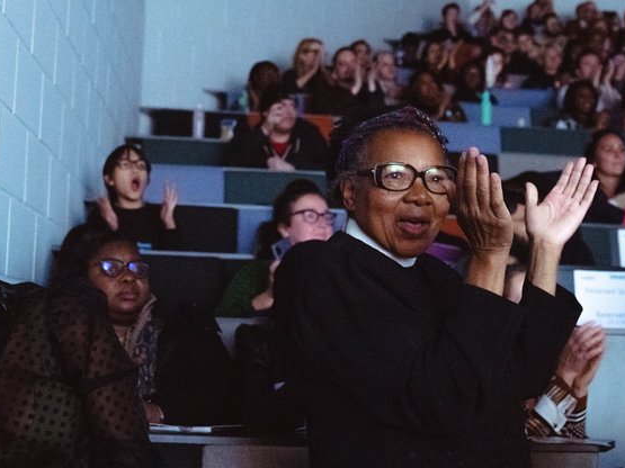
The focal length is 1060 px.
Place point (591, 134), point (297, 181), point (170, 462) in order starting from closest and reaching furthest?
1. point (170, 462)
2. point (297, 181)
3. point (591, 134)

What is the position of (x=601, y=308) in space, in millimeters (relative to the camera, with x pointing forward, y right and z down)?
(3140, 848, 220)

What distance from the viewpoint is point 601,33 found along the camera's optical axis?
32.8 ft

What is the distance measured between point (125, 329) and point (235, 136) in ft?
9.29

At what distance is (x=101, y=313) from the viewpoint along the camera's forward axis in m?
1.99

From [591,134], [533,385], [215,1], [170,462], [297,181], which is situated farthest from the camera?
[215,1]

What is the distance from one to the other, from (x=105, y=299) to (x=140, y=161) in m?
2.21

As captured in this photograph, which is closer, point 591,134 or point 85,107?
point 85,107

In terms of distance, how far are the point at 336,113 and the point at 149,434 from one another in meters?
5.51

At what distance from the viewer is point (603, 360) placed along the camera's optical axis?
9.14 ft

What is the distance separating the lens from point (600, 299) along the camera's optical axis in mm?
3149

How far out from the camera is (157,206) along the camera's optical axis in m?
4.50

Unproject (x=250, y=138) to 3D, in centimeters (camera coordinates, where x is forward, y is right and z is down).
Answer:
(557, -33, -50)

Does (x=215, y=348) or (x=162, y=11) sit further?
(x=162, y=11)

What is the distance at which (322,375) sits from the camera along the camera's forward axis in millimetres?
1346

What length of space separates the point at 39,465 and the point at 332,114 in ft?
18.6

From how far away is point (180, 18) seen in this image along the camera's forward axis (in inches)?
282

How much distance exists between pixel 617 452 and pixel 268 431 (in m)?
1.03

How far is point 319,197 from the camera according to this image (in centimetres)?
378

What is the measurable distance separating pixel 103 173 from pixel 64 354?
8.84 ft

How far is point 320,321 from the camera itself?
4.35 feet

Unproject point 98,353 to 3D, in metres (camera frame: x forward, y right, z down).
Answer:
(1.85, -0.37, 0.21)
